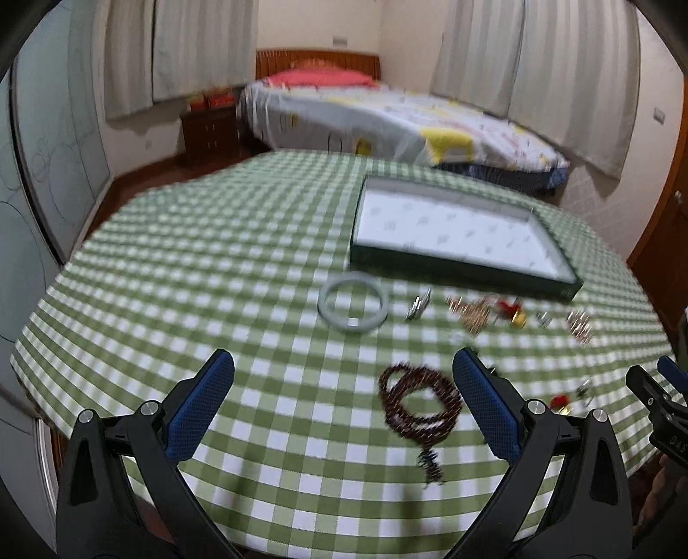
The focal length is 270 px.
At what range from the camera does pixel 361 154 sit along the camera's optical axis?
803mm

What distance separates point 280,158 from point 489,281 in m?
0.55

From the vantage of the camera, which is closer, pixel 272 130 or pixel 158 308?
pixel 158 308

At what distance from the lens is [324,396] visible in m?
0.19

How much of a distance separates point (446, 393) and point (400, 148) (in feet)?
2.13

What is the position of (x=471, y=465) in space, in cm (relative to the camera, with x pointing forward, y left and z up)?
(14.8, -9.7, -14.4)

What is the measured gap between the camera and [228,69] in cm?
156.1

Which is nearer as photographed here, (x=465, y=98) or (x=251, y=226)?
(x=251, y=226)

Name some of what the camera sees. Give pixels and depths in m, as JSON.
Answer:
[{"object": "checked worktop", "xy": [258, 267], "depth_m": 0.291}]

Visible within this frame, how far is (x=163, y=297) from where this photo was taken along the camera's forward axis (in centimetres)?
24.6

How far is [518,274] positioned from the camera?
266 mm

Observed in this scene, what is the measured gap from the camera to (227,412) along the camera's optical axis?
17.2cm

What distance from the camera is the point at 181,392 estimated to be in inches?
2.91

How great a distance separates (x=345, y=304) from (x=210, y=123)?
2114mm

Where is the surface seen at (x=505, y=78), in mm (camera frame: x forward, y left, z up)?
(1200, -1135, 1401)

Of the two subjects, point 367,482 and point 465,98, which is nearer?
point 367,482

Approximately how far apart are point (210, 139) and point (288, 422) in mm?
2211

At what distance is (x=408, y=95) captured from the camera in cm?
157.5
